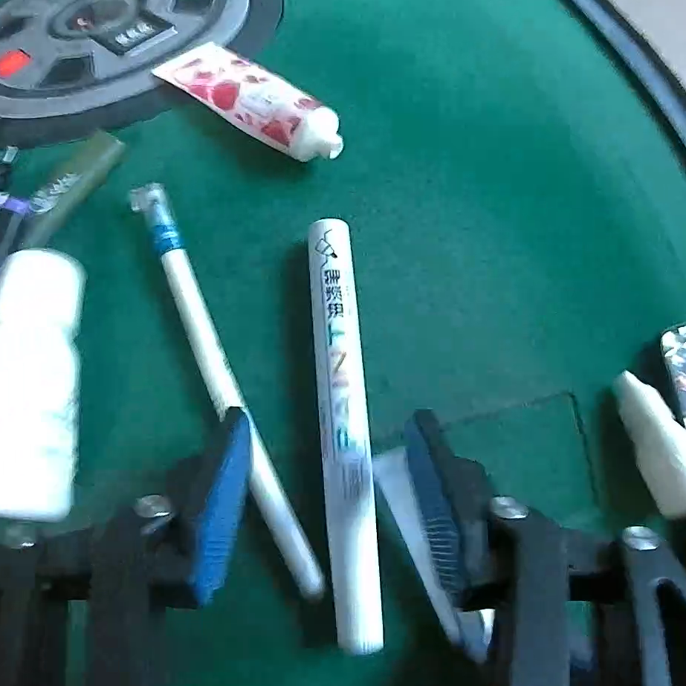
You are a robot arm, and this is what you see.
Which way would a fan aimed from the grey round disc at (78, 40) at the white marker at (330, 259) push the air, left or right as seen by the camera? right
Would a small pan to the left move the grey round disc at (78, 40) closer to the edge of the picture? no
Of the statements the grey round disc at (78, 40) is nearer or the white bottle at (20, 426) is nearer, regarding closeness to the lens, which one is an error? the grey round disc is nearer
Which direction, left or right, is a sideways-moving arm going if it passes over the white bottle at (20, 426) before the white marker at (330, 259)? right
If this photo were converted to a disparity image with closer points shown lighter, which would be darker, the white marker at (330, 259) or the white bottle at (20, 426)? the white marker
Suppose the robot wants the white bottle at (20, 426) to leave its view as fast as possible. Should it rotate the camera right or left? right
